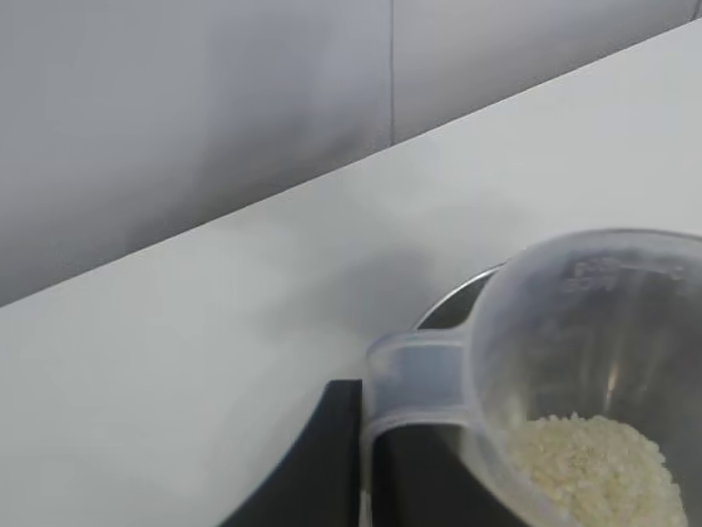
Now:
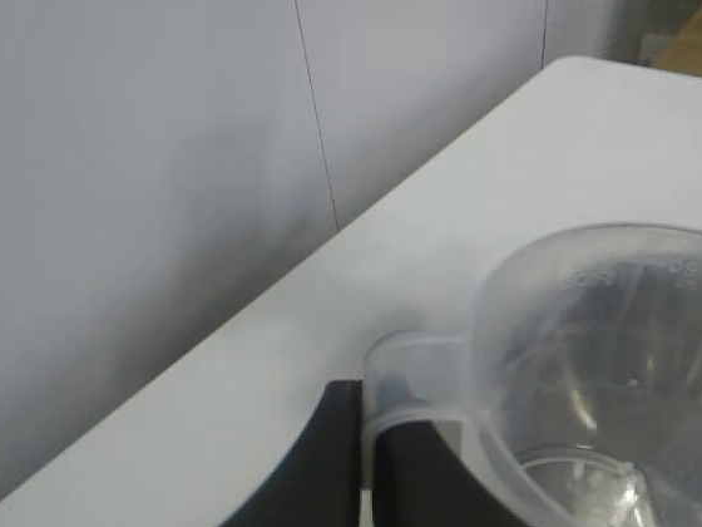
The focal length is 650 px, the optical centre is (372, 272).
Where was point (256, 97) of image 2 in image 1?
out of view
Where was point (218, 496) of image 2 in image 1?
[150, 367]
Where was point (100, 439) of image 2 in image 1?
[70, 282]
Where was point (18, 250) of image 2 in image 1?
[18, 78]
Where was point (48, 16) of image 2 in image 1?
out of view
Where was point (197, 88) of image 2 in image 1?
out of view
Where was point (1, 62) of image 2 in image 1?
out of view
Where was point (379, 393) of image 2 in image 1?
on the gripper
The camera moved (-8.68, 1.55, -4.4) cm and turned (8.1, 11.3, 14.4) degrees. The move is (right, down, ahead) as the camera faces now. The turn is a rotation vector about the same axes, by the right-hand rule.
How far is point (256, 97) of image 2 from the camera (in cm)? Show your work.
Match in image 1: out of view, so can't triangulate
Depth ≈ 49.7 cm
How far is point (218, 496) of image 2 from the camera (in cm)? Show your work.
Match in image 1: (150, 367)
Lens distortion: small
Without the rotation = (150, 367) rotated by (-8.1, -11.3, -14.4) degrees = (32, 554)
Disparity in x = 32 - 218 = -186 px
Pixels from centre = 32 - 372 = -340 px
Depth = (focal length × move right - pixels from centre × move ahead) / disparity = (650 × (-8.68) - (-340) × (-4.4)) / (-186) = (-5642 - 1496) / (-186) = -7138 / (-186) = 38.4 cm
